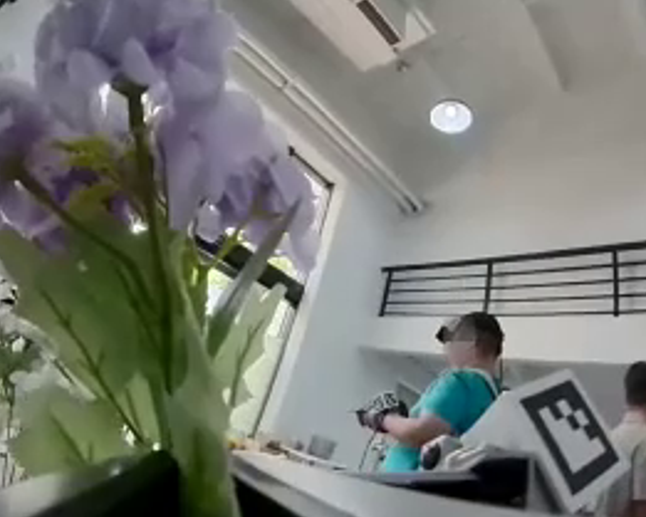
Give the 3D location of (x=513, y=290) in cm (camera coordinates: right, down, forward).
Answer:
(248.0, 39.8, 495.0)

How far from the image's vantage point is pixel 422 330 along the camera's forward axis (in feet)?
17.57

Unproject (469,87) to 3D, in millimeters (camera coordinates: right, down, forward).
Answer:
(2321, -2524, 5621)

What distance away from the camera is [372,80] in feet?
18.68

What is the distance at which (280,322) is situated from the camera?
5.07m

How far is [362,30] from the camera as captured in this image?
4252mm

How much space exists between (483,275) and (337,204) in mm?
2253

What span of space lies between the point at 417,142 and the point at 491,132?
1.25 m

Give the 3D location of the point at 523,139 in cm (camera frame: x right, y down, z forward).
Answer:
(313.0, -175.4, 570.7)

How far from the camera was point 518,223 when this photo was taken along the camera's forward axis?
17.271ft

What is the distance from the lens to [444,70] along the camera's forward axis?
17.780 feet

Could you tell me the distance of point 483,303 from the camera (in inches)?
201.26

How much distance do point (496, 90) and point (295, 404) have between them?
536.7 cm

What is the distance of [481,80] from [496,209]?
187.9 centimetres

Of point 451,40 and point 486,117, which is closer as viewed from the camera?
point 451,40

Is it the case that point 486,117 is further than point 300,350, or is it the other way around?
point 486,117

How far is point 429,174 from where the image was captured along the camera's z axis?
6.59 metres

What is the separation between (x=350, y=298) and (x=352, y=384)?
1264mm

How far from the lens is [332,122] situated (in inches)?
205.08

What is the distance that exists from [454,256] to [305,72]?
3352 mm
